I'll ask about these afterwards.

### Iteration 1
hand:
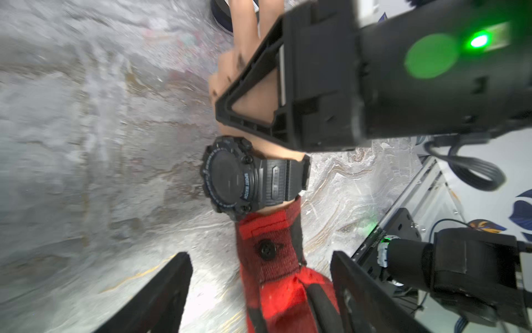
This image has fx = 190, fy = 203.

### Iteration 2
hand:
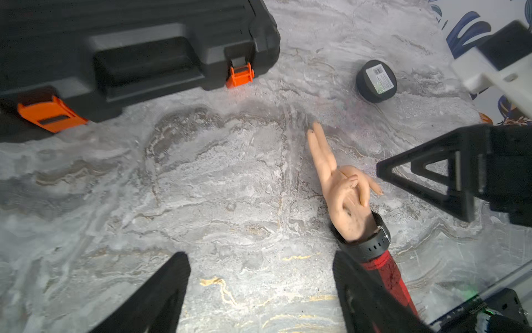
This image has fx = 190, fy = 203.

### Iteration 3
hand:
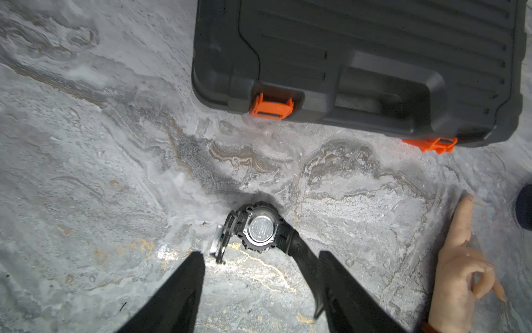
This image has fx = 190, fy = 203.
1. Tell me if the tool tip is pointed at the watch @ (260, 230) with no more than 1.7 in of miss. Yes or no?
No.
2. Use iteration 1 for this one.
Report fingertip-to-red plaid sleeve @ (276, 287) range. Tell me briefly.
roughly 2.2 in
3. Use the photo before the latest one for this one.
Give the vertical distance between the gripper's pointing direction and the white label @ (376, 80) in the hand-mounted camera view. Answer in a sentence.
You need 1.9 in up.
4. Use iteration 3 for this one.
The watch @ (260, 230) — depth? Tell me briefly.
Looks like 8.4 in.
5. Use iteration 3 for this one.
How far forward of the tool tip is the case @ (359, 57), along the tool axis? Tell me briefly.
About 5.0 in along the axis.
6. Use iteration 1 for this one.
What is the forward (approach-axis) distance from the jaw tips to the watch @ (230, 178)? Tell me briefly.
Around 2.3 in forward.
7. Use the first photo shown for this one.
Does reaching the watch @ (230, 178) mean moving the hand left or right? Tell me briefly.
Left, I think.
